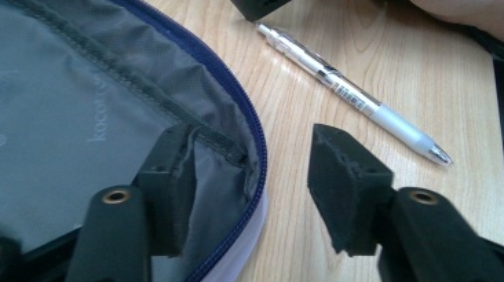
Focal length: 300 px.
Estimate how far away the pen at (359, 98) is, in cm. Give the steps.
True span ~ 14.9 cm
Edge pixels: (257, 24), (450, 164)
Span in pixels = sqrt((450 - 257)**2 + (164 - 24)**2) = 238 px
Distance = focal length * true span / span in pixels = 300 * 14.9 / 238 = 18.8 cm
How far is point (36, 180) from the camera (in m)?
0.14
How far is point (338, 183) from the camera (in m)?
0.09
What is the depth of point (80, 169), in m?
0.14
